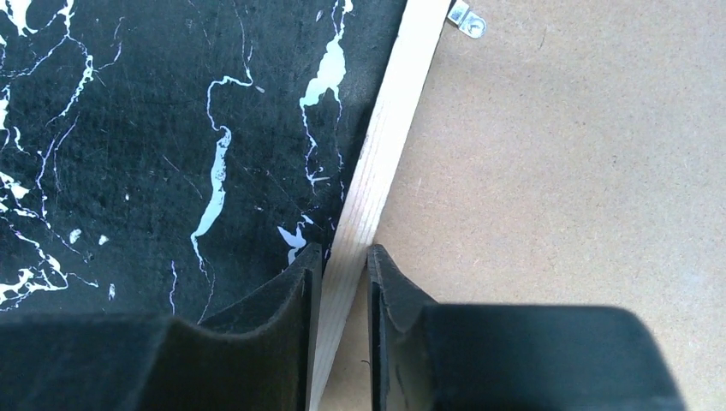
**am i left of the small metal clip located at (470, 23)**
yep

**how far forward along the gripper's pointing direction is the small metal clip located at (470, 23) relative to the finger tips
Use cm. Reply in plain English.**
In the gripper's forward direction, the gap from the tips to the small metal clip located at (470, 23) measures 6.2 cm.

